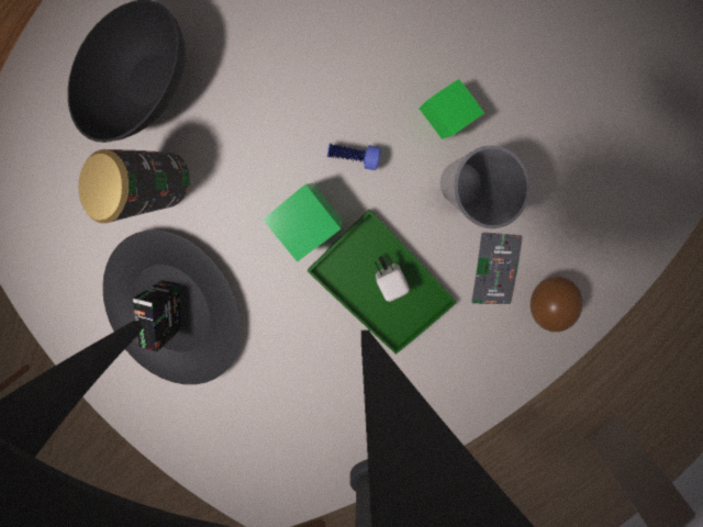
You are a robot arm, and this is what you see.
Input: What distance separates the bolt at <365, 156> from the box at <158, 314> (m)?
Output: 0.280 m or so.
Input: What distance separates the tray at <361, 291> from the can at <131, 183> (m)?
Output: 0.259 m or so.
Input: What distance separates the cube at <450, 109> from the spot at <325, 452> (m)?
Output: 0.480 m or so.
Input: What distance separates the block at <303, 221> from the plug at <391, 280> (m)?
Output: 0.105 m or so.
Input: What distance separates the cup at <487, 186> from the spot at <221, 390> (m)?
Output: 0.425 m or so.
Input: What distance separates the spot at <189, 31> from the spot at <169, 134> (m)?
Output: 0.131 m or so.
